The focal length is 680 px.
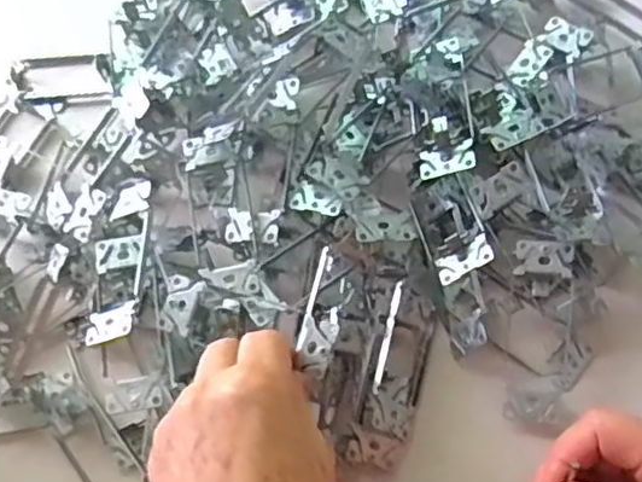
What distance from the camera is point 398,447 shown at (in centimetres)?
37.7

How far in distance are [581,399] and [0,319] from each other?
0.357 metres

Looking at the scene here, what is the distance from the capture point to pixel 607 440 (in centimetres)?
30.0

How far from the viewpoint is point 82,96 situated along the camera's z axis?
537 millimetres

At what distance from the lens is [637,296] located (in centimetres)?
39.3

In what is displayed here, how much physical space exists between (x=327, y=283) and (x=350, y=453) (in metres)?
0.102

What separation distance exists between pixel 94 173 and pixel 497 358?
28.3cm

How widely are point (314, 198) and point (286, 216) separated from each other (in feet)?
0.065

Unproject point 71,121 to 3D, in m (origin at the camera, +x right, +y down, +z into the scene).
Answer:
(-0.171, -0.077, 0.525)

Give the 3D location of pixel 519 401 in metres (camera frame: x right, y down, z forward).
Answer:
(0.115, 0.093, 0.374)

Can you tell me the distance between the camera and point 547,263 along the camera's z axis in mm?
391

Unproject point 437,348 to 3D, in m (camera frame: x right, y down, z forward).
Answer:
(0.072, 0.067, 0.405)

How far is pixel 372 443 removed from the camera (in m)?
0.375

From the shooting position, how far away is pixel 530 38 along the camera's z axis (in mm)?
468

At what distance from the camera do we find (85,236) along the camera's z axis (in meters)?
0.459

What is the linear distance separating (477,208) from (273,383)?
0.183 m

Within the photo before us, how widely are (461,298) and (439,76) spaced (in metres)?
0.137

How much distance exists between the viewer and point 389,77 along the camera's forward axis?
456mm
